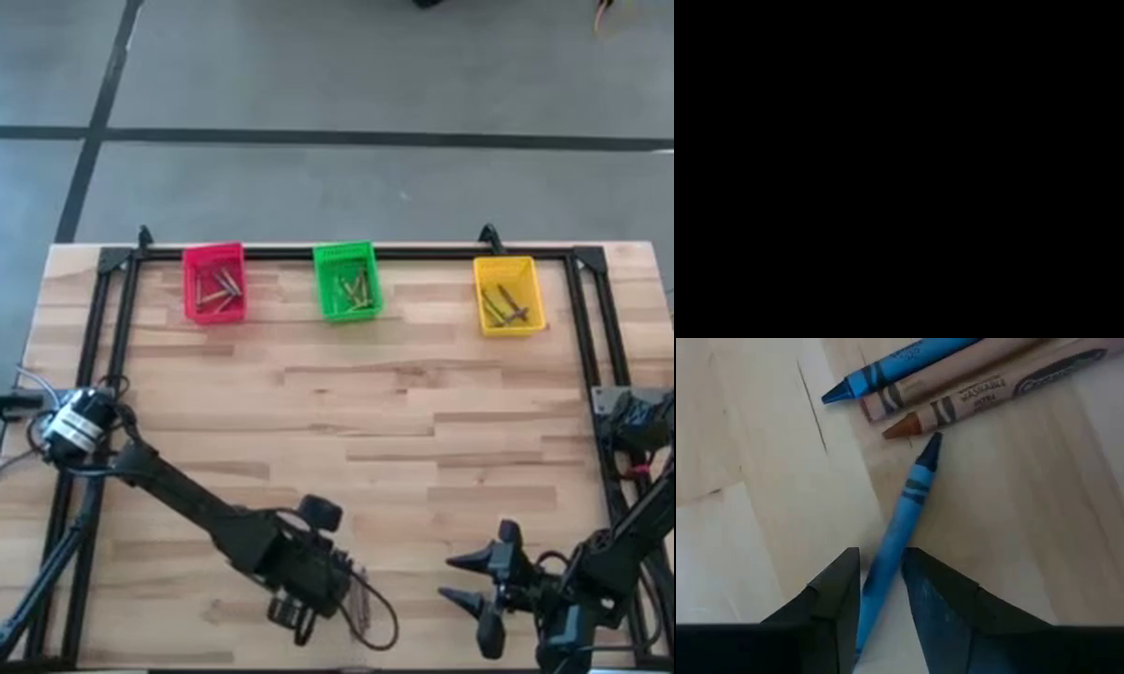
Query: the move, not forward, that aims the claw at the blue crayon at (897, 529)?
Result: 0.2 centimeters right, 1.9 centimeters up
